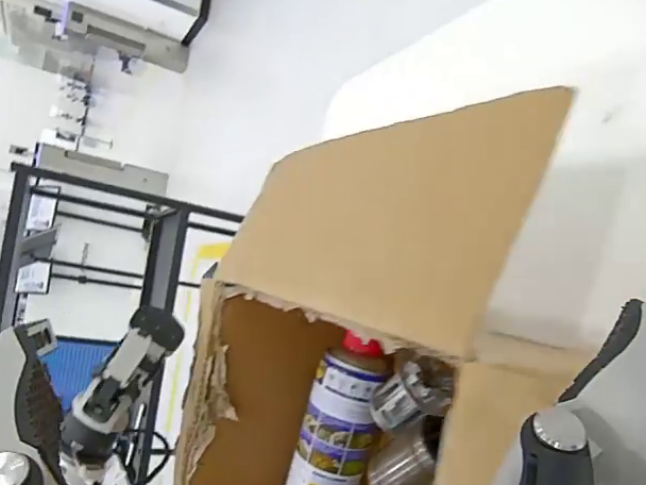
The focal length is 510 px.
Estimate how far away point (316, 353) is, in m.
0.449
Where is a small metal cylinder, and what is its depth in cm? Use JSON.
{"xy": [405, 465], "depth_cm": 36.5}
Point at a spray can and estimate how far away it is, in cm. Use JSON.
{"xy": [338, 434], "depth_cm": 40.9}
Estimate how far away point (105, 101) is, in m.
5.152
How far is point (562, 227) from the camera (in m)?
0.340
